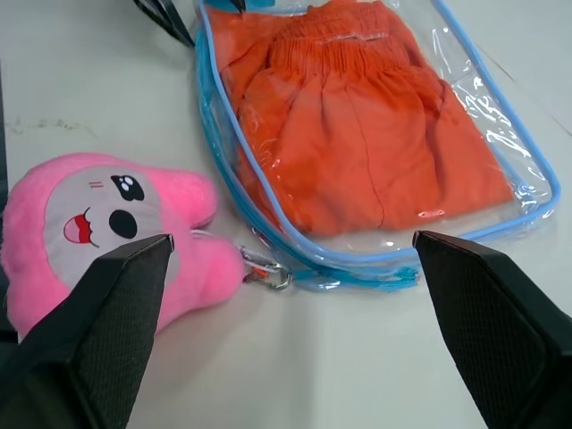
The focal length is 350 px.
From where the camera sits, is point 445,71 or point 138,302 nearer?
point 138,302

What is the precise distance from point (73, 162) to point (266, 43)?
0.172m

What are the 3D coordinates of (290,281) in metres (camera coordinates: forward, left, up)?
(0.194, -0.005, -0.037)

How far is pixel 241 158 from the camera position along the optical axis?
205mm

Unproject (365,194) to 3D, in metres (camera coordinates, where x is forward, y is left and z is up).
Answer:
(0.211, -0.050, 0.012)

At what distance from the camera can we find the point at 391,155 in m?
0.225

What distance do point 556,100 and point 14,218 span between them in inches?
15.47

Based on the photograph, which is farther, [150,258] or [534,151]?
[534,151]

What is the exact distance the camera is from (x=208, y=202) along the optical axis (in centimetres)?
19.0

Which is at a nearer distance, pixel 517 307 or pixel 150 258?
pixel 517 307

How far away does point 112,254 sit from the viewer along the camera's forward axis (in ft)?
0.257

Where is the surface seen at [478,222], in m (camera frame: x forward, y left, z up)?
(0.219, -0.123, -0.005)

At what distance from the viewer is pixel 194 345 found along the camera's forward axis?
0.174 m

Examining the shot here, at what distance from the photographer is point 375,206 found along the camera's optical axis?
20.9 centimetres

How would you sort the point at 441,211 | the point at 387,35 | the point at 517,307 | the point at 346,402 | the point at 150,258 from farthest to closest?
1. the point at 387,35
2. the point at 441,211
3. the point at 346,402
4. the point at 150,258
5. the point at 517,307

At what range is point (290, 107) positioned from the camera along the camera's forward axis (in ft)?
0.756

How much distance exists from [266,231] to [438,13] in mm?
294

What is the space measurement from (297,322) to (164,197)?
92 millimetres

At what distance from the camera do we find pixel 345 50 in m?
0.258

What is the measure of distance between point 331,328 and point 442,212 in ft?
0.328

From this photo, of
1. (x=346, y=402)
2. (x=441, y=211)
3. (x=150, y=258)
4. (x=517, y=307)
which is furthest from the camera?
(x=441, y=211)

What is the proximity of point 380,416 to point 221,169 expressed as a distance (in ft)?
0.507

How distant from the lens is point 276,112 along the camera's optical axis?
0.740ft
